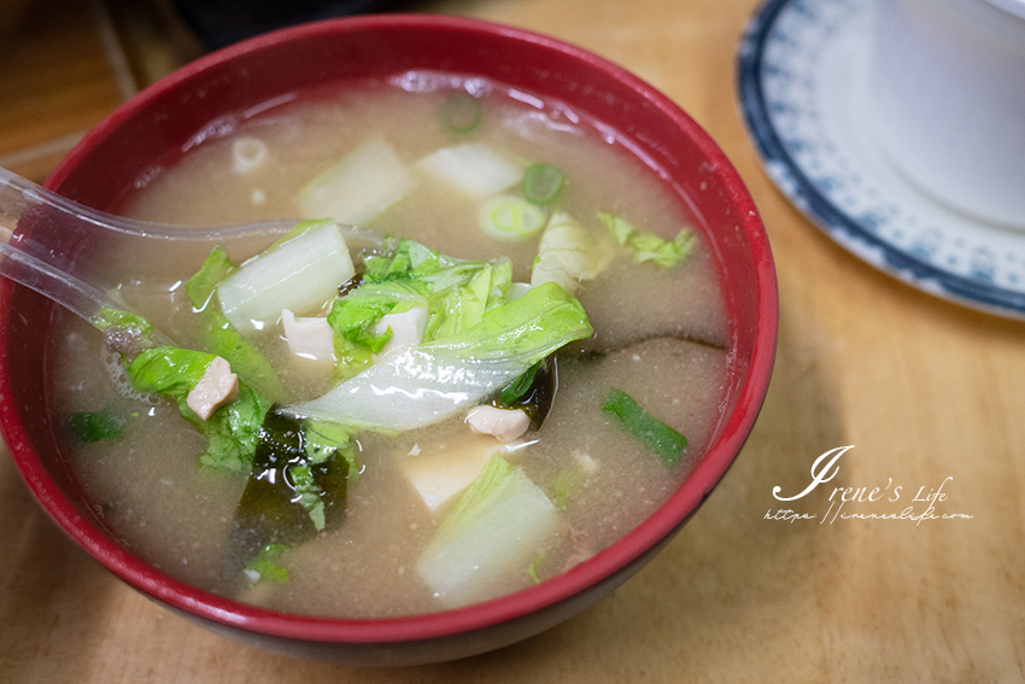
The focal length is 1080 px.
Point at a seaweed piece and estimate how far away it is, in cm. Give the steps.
Location: (288, 490)
Edges: (247, 561), (305, 426)
Apparent size = sqrt((305 - 247)**2 + (561 - 426)**2) = 147 px
True size ~ 2.5 cm
Depth = focal length * true size / apparent size = 1080 * 2.5 / 147 = 18.4 cm
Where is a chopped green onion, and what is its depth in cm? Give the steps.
Location: (646, 427)
Edges: (609, 395), (680, 456)
Apparent size = sqrt((680 - 609)**2 + (456 - 395)**2) = 94 px
True size ~ 1.7 cm
Depth = focal length * true size / apparent size = 1080 * 1.7 / 94 = 19.5 cm
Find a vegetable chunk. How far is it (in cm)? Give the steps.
Location: (488, 535)
Edges: (435, 594), (534, 484)
Apparent size = sqrt((534 - 435)**2 + (594 - 484)**2) = 148 px
True size ~ 2.5 cm
Depth = focal length * true size / apparent size = 1080 * 2.5 / 148 = 18.2 cm
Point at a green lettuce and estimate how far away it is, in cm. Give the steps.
Location: (455, 366)
Edges: (286, 411), (583, 310)
Apparent size = sqrt((583 - 286)**2 + (411 - 310)**2) = 314 px
True size ~ 5.6 cm
Depth = focal length * true size / apparent size = 1080 * 5.6 / 314 = 19.3 cm
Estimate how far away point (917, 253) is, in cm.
23.1
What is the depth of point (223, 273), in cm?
20.7
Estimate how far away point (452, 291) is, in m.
0.199
